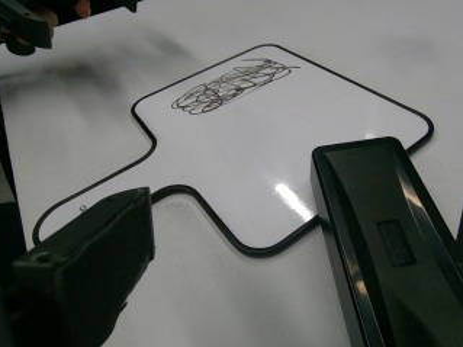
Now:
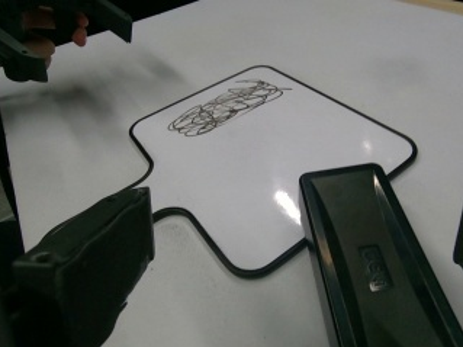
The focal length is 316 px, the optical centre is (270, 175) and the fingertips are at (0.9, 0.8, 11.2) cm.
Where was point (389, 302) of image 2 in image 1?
[412, 279]
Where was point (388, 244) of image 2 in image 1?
[409, 220]
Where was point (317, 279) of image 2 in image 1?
[331, 257]
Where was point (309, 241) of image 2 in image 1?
[323, 218]
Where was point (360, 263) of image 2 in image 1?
[379, 238]
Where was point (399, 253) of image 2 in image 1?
[422, 229]
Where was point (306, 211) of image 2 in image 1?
[321, 186]
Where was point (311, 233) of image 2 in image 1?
[326, 208]
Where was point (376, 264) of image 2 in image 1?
[397, 240]
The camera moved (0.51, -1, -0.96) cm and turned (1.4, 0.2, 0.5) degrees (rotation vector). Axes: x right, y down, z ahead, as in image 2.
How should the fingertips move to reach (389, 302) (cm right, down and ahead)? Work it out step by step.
Same point in image 1: (412, 279)
Lens distortion: small
With the camera's turn undone = (412, 279) rotated by (-1.4, -0.2, -0.5) degrees = (413, 286)
Disparity in x = 413 - 389 = 24 px
Pixels from centre = 413 - 270 = 143 px
Depth = (focal length * move right - pixels from centre * move ahead) / disparity = (316 * 0.51 - 143 * (-0.96)) / 24 = (161.16 - (-137.28)) / 24 = 298.44 / 24 = 12.4 cm
Right of the camera = (x - centre x) * depth / focal length = (389 - 270) * 12.4 / 316 = 4.7 cm
Down from the camera = (y - centre y) * depth / focal length = (302 - 175) * 12.4 / 316 = 5.0 cm
Offset = (right, down, depth) - fingertips = (4.7, 5.0, 12.4) - (0.9, 0.8, 11.2) = (3.8, 4.2, 1.2) cm
Would the fingertips close on that exact spot? no
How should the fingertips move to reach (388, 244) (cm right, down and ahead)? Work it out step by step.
Same point in image 1: (409, 220)
Lens distortion: small
With the camera's turn undone = (409, 220) rotated by (-1.4, -0.2, -0.5) degrees = (409, 227)
Disparity in x = 409 - 388 = 21 px
Pixels from centre = 409 - 270 = 139 px
Depth = (focal length * move right - pixels from centre * move ahead) / disparity = (316 * 0.51 - 139 * (-0.96)) / 21 = (161.16 - (-133.44)) / 21 = 294.6 / 21 = 14.0 cm
Right of the camera = (x - centre x) * depth / focal length = (388 - 270) * 14.0 / 316 = 5.2 cm
Down from the camera = (y - centre y) * depth / focal length = (244 - 175) * 14.0 / 316 = 3.1 cm
Offset = (right, down, depth) - fingertips = (5.2, 3.1, 14.0) - (0.9, 0.8, 11.2) = (4.3, 2.3, 2.8) cm
Would the fingertips close on that exact spot? no
